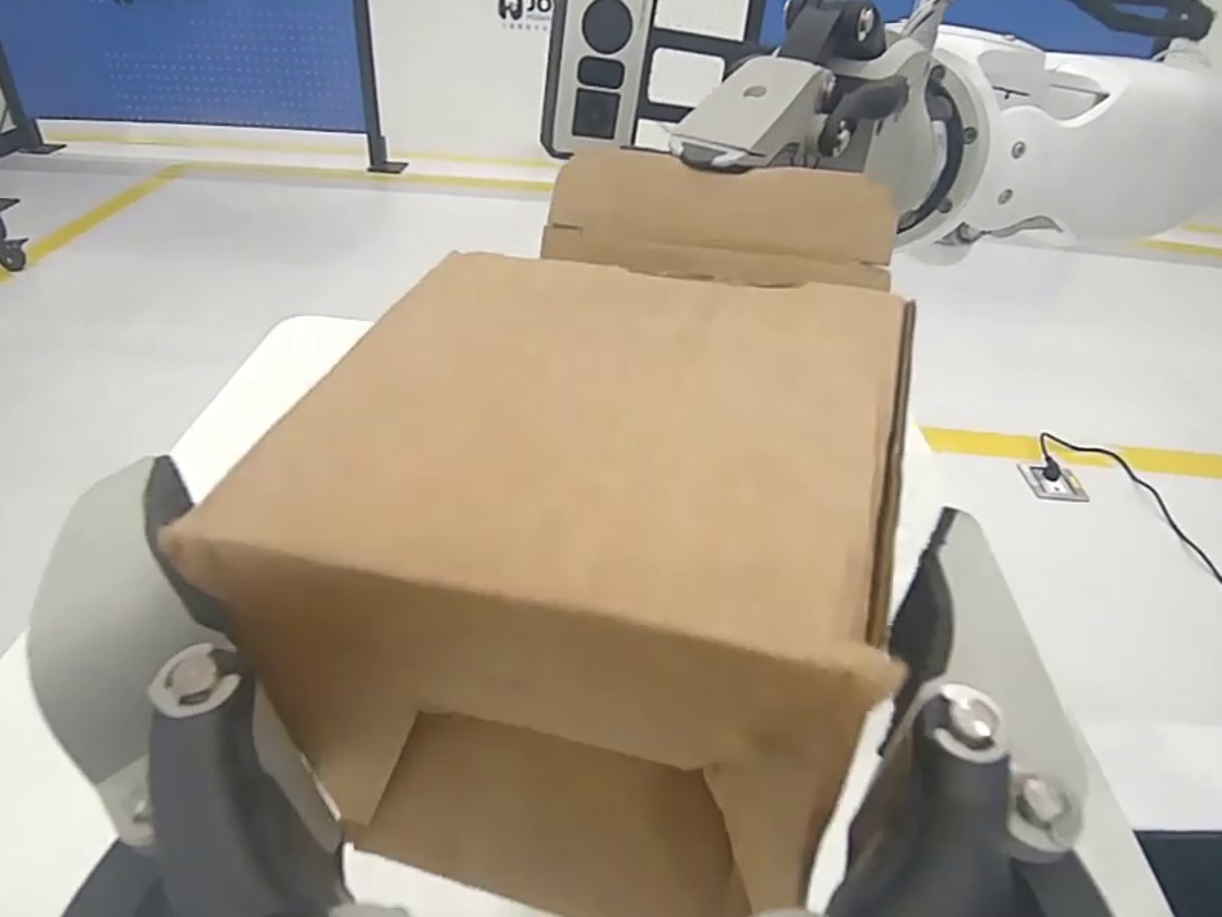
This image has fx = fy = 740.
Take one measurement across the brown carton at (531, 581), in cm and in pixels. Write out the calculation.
Real size ≈ 10.4 cm
Opposite edges: (505, 894), (559, 264)
Size in the image = sqrt((559 - 505)^2 + (894 - 264)^2) = 632 px
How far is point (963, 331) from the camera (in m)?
2.19
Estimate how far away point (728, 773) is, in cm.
8.8
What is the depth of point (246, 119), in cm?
292.6
